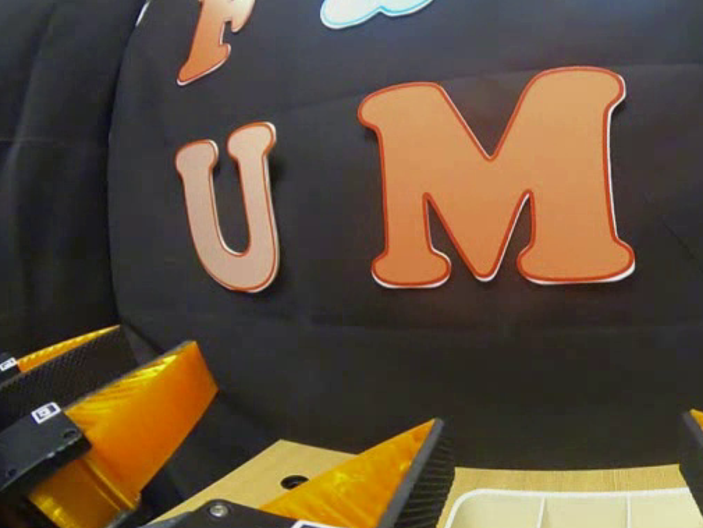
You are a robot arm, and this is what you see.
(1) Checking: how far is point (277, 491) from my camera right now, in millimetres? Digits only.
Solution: 719
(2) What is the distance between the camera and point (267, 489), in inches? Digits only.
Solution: 28.5
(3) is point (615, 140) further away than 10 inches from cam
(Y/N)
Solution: Y.
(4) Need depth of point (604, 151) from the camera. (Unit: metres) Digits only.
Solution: 0.470
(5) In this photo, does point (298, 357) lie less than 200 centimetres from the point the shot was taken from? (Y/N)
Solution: Y.
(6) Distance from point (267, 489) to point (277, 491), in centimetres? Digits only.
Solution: 2.0
